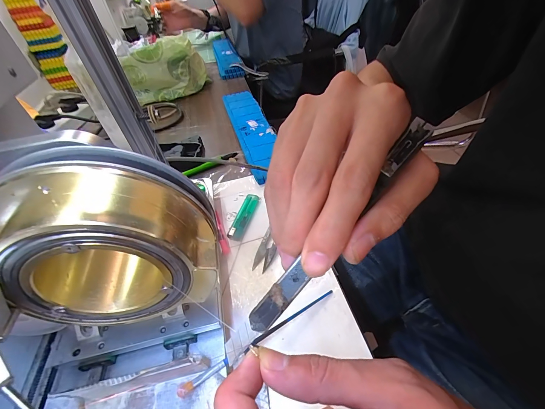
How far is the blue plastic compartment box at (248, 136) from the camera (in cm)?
53.3
